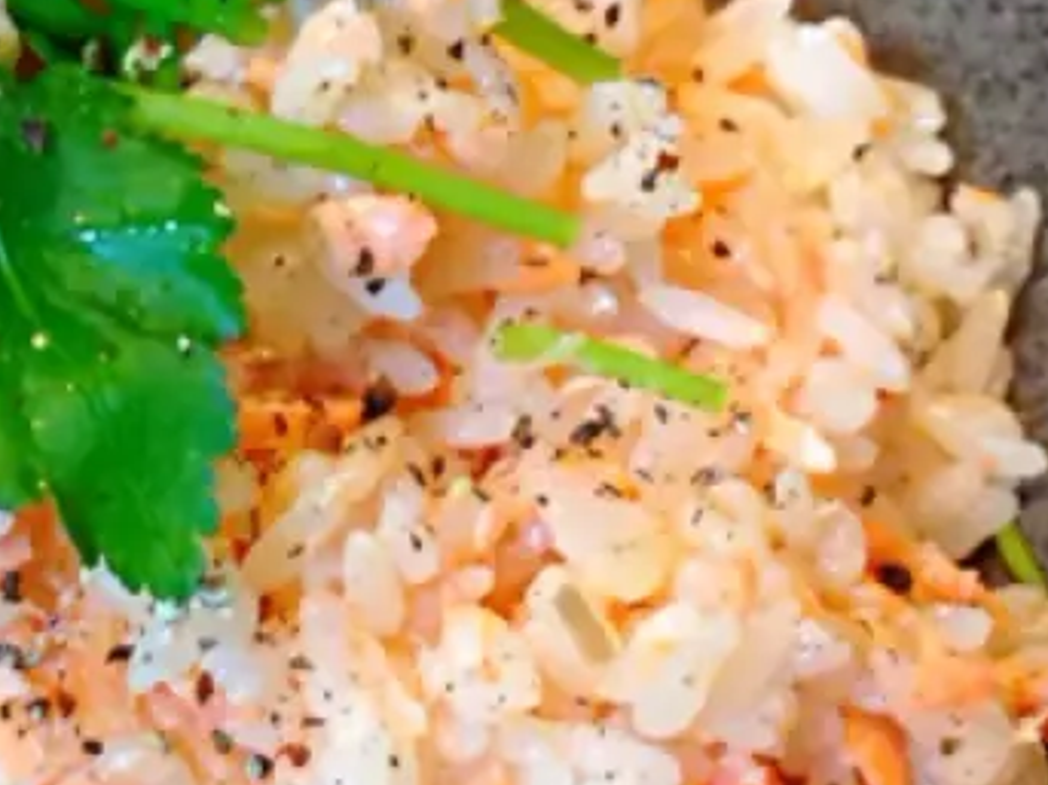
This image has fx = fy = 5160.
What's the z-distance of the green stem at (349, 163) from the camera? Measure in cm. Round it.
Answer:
Estimated at 37 cm.
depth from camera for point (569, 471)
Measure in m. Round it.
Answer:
Depth: 0.39 m.
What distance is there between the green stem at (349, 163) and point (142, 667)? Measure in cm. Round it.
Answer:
Close to 4 cm.
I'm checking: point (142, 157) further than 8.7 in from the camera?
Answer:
yes
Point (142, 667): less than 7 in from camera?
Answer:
no
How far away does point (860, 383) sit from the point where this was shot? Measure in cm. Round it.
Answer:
Approximately 39 cm.
